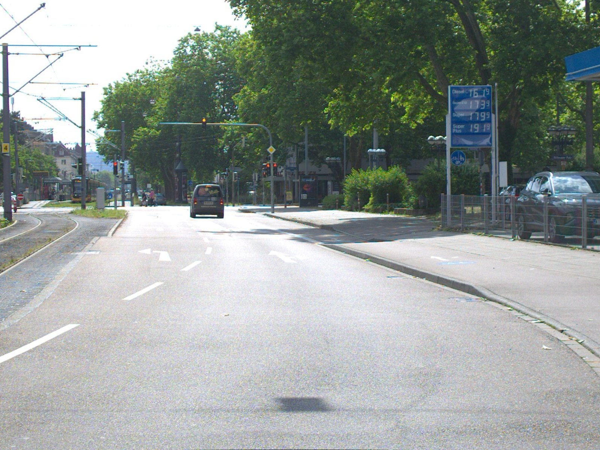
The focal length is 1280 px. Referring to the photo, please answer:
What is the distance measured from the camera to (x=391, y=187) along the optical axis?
69328 millimetres

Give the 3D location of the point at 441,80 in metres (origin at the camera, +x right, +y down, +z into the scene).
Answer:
(6.25, -6.30, 56.64)

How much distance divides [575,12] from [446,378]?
50276 mm

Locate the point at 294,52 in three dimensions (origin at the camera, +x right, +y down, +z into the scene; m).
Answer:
(-0.22, -7.04, 52.65)

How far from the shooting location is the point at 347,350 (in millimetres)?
12268

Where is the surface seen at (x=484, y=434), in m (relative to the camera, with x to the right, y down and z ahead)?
(1.19, 1.34, 8.29)

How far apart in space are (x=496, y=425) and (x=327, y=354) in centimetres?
367

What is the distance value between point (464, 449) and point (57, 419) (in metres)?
2.72

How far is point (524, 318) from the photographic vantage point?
15581 mm

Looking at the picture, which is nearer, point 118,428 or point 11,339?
point 118,428

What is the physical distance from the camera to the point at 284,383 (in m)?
10.2

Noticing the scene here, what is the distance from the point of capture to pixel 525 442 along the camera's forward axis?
8.07 meters

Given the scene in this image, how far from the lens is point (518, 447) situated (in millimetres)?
7866

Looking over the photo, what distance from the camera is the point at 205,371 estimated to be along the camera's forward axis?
35.6 feet

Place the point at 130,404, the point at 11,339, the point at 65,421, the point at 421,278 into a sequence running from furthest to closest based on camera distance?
the point at 421,278 > the point at 11,339 > the point at 130,404 > the point at 65,421

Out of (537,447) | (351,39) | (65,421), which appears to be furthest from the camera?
(351,39)

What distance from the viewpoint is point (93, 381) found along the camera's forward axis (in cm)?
1010

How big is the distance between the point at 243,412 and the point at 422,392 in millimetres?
1738

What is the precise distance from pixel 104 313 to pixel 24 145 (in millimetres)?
39812

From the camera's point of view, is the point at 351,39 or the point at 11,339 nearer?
the point at 11,339

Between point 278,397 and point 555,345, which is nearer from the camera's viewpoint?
point 278,397

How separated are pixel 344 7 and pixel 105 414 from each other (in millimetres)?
46677

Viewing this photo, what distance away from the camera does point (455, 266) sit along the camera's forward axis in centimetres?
2317
